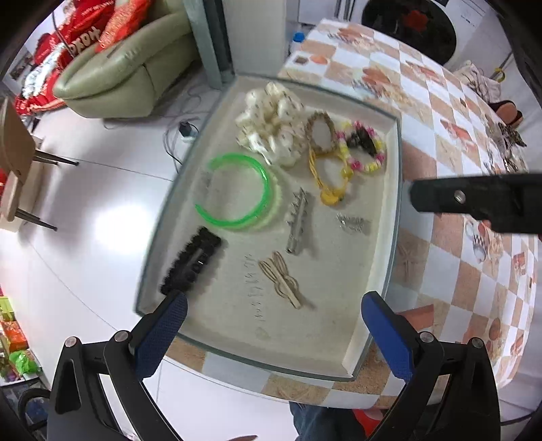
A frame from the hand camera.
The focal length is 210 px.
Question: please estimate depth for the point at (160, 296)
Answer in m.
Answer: I'd say 0.183 m.

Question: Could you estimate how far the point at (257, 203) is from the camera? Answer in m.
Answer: The depth is 0.202 m.

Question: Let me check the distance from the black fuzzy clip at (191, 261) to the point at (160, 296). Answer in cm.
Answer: roughly 5.3 cm

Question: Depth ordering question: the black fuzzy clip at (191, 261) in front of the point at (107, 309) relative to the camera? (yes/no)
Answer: yes

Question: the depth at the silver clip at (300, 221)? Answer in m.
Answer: About 0.195 m.

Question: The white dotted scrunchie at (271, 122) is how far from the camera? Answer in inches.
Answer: 7.5 in from the camera.

